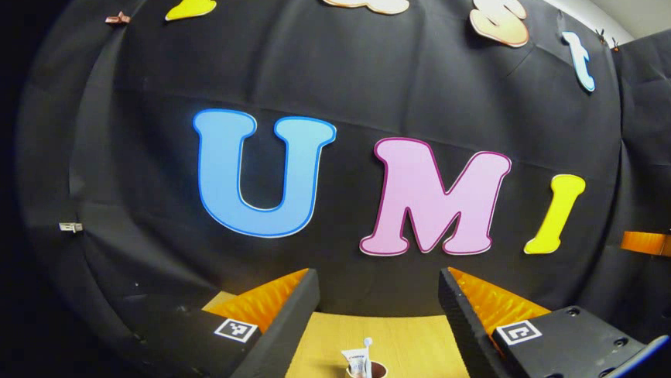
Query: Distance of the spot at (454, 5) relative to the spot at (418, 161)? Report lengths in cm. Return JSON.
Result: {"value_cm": 50.9}
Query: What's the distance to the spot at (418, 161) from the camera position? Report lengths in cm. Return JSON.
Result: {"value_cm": 52.2}
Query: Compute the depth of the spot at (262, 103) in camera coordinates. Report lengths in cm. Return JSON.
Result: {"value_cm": 51.1}
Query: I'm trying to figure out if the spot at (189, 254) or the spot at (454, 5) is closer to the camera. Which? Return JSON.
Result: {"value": "spot at (454, 5)"}
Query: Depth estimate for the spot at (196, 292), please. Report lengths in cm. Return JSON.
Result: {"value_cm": 62.3}
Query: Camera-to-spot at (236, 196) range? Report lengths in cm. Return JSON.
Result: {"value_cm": 55.0}
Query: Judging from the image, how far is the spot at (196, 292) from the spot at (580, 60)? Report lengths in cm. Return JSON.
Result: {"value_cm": 153.1}
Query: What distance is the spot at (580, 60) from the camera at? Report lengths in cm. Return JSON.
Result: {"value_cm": 39.8}
